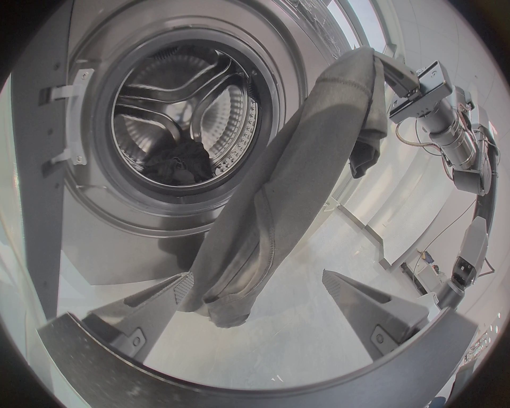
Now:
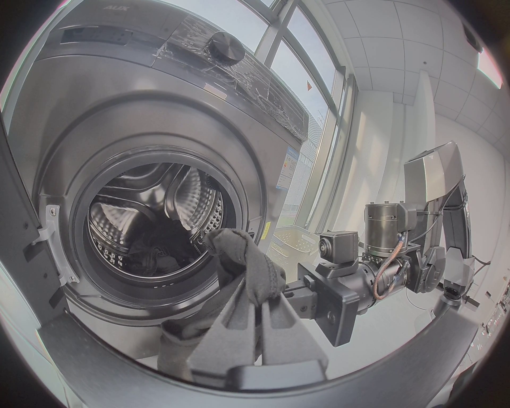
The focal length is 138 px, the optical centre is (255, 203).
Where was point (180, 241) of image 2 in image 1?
[200, 162]
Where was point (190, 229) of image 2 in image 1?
[211, 158]
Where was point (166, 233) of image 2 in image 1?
[187, 152]
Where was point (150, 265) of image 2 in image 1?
[166, 174]
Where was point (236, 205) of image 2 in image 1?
[275, 113]
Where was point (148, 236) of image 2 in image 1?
[167, 153]
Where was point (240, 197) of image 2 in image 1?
[281, 107]
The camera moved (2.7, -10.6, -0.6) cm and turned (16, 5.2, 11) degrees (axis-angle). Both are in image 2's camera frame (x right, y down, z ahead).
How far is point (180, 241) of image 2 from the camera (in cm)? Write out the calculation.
Match in image 1: (200, 162)
Lens distortion: too large to triangulate
Depth by eye ≈ 42.3 cm
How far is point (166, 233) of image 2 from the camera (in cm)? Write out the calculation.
Match in image 1: (187, 152)
Lens distortion: too large to triangulate
Depth by eye ≈ 41.3 cm
